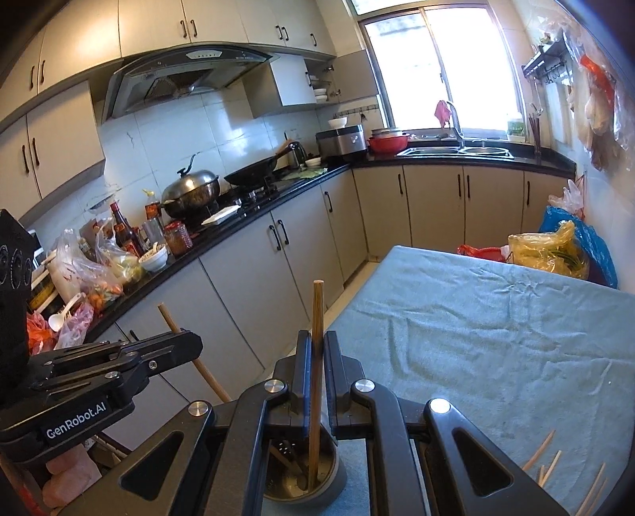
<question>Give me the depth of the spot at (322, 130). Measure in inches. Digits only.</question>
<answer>77.4</answer>
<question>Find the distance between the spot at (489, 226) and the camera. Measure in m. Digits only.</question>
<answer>1.112</answer>
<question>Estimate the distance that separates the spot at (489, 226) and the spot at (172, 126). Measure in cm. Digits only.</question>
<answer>189.1</answer>
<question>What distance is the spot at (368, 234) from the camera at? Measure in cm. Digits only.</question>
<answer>172.7</answer>
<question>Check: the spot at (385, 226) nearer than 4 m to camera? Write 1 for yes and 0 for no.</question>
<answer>1</answer>
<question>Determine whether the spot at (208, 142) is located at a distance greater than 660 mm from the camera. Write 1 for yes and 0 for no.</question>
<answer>1</answer>
